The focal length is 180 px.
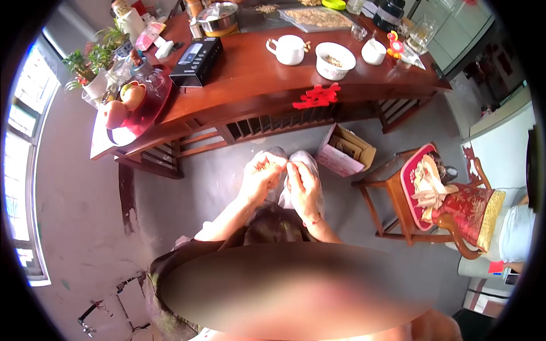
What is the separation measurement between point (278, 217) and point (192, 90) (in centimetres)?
43.6

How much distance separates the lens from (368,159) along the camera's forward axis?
2.822 feet

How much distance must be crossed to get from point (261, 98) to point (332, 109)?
2.043 feet

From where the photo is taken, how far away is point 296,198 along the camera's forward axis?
13.87 inches

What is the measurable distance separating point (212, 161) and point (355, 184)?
972 millimetres

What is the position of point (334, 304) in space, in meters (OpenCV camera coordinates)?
(0.109, 0.245, 0.228)

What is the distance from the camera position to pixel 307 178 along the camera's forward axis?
0.351 meters

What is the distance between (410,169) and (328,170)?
606 mm

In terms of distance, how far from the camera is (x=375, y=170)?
110.6 cm

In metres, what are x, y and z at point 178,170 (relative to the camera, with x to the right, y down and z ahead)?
(-0.681, 0.013, 1.117)

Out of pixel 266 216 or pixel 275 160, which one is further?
pixel 266 216

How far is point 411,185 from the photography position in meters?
0.664

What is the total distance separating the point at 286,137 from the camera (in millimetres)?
1158

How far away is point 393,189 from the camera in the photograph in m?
0.682

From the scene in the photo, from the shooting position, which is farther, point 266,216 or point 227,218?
point 266,216

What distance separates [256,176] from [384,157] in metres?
1.199

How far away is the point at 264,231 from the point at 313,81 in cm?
45.2

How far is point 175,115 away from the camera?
42.7 centimetres

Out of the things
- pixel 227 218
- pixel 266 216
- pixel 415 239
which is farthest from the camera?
pixel 415 239

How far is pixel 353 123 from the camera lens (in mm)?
1226

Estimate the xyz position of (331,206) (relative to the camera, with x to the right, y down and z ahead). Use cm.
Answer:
(39.8, 26.2, 113.5)

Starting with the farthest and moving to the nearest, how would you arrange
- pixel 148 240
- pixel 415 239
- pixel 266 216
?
pixel 148 240 → pixel 415 239 → pixel 266 216

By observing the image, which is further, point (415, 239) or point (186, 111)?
point (415, 239)
